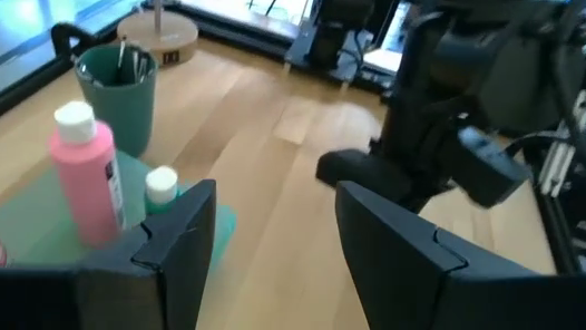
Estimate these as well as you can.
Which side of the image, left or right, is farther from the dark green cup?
Right

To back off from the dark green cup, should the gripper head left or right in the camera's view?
Right

